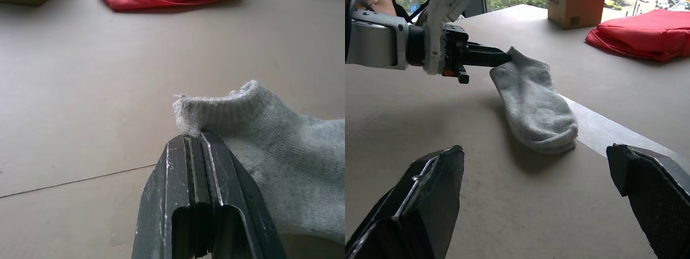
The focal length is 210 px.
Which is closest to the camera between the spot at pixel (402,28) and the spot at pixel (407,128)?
the spot at pixel (402,28)
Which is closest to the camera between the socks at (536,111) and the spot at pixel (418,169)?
the spot at pixel (418,169)
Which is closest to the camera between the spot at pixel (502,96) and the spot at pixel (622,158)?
the spot at pixel (622,158)
